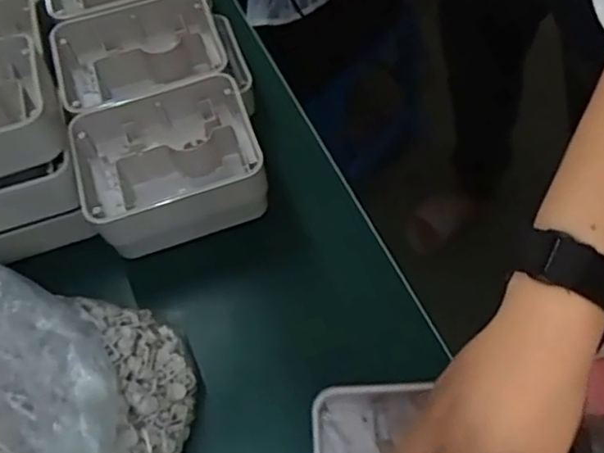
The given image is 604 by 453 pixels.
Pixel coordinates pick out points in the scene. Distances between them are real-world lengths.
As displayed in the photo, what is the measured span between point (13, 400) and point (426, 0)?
32.24 inches

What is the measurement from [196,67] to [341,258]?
0.211 m

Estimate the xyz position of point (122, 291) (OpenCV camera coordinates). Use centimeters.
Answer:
(-15.0, 5.4, 55.1)

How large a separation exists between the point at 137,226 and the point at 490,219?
97.6 centimetres

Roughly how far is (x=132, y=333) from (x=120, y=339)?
10mm

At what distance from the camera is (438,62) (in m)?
1.142

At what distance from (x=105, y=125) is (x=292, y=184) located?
0.551 ft

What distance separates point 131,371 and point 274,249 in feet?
0.619

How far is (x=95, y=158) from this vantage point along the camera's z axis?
496mm

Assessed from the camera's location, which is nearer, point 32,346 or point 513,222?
point 32,346

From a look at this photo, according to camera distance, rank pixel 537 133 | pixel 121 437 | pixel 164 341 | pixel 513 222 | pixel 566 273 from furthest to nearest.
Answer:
pixel 513 222, pixel 537 133, pixel 164 341, pixel 121 437, pixel 566 273

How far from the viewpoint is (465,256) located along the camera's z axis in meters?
1.279

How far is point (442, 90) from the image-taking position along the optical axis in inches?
46.58

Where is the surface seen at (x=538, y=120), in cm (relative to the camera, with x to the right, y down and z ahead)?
(40.6, -18.2, 108.8)

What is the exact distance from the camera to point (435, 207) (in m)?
1.297

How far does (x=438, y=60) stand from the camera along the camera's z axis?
44.81 inches

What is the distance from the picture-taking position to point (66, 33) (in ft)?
1.711

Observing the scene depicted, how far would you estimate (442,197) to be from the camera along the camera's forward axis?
1.291 meters

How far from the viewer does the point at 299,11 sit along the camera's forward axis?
0.825 meters

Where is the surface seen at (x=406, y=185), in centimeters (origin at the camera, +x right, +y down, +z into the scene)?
(21.0, -8.2, 127.8)

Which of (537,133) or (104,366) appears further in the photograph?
(537,133)

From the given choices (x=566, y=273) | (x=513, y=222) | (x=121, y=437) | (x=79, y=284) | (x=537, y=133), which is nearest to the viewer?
(x=566, y=273)
